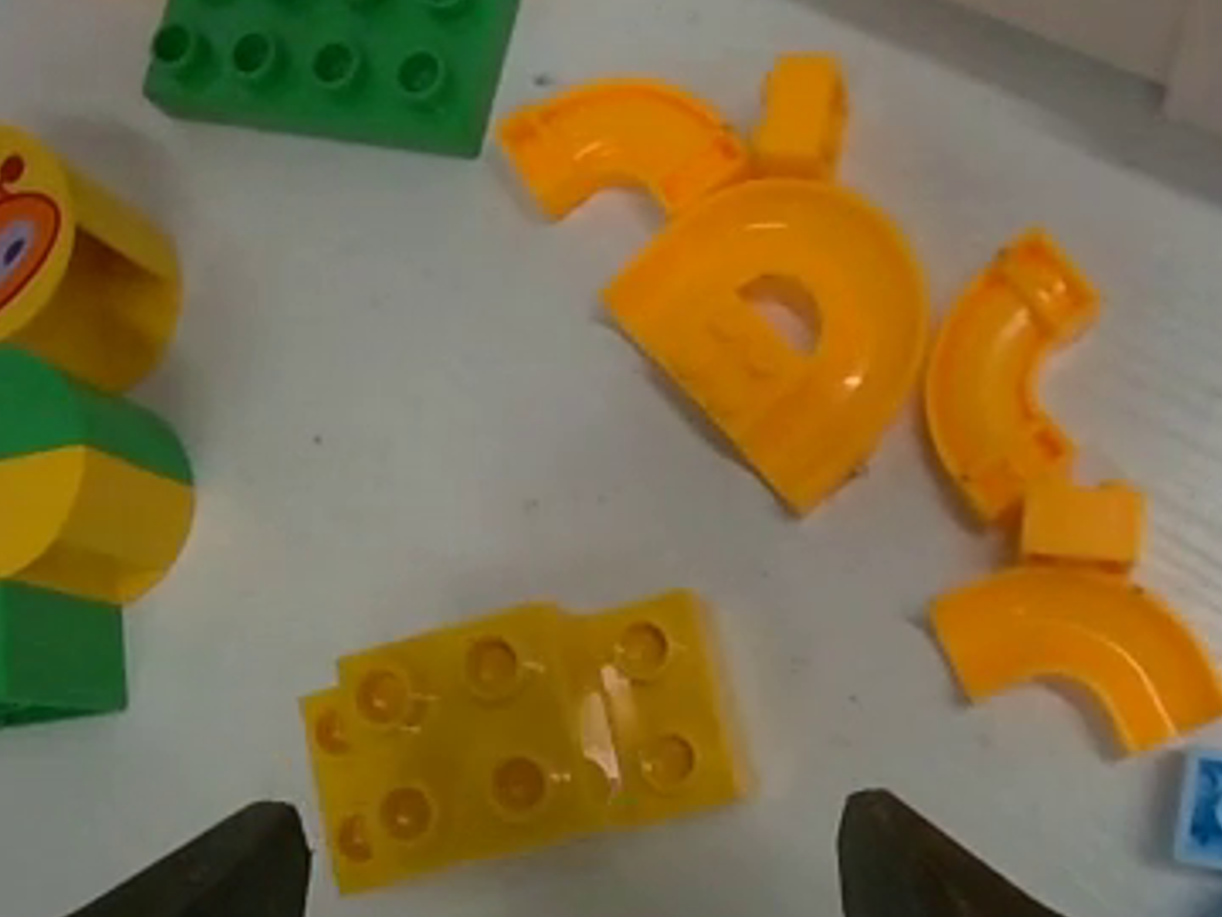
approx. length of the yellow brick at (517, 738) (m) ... 0.060
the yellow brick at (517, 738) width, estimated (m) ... 0.031
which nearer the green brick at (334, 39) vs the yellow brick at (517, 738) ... yellow brick
